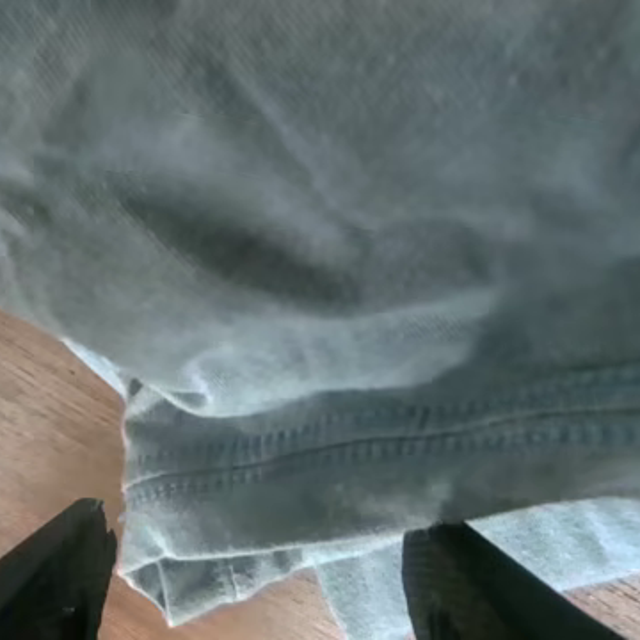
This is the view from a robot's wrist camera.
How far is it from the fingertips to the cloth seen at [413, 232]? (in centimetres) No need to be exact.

6 cm.

